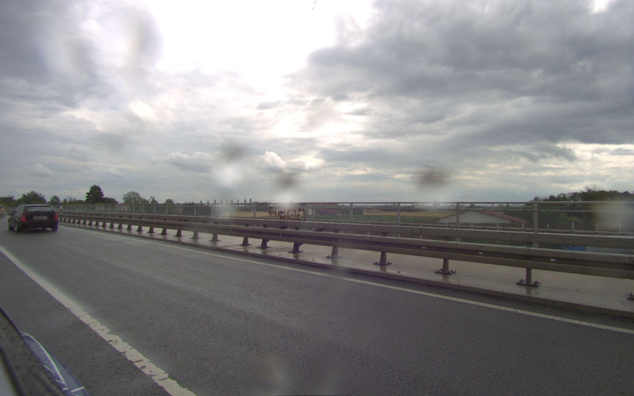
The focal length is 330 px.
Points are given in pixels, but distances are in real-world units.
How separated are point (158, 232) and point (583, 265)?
50.3 feet

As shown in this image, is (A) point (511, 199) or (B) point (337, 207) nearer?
(A) point (511, 199)

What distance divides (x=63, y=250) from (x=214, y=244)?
4583 millimetres

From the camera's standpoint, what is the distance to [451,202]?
9.25 m

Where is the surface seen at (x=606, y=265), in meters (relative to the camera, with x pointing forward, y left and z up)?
(4.48, -4.01, -0.91)

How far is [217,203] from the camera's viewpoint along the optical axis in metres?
17.0

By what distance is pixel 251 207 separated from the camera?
15.2 meters

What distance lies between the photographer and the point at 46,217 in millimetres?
15499

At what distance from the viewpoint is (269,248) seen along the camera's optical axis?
9453 mm

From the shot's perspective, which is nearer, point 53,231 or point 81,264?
point 81,264

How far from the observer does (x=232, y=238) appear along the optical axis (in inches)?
484

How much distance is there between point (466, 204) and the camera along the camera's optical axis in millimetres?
9038

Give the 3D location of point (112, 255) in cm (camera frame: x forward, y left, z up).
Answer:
(917, 557, -159)

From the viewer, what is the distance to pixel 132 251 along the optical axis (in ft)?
32.2

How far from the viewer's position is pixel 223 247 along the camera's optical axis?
9.78 metres

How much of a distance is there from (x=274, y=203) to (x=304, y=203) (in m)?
1.79

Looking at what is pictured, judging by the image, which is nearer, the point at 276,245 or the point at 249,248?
the point at 249,248

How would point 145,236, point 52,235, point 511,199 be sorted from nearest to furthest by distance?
point 511,199
point 145,236
point 52,235

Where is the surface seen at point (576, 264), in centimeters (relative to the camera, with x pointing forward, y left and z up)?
(466, -373, -93)

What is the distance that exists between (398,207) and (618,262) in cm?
610

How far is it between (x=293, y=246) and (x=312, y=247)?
0.58 m

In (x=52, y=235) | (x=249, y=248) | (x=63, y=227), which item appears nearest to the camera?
(x=249, y=248)

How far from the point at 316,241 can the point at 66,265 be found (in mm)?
5973
